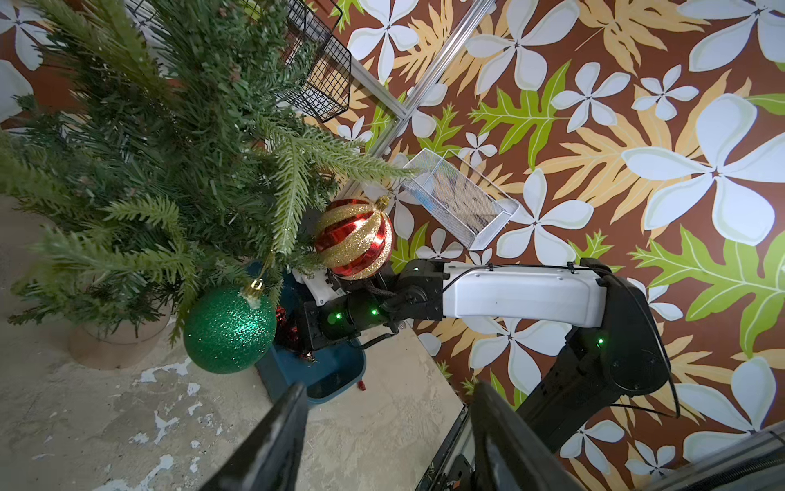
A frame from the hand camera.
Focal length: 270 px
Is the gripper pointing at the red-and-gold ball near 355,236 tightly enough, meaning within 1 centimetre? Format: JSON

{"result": false}

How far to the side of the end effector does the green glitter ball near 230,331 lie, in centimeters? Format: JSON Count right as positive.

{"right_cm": -10.2}

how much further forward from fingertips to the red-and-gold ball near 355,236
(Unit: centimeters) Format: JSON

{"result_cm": 14.9}

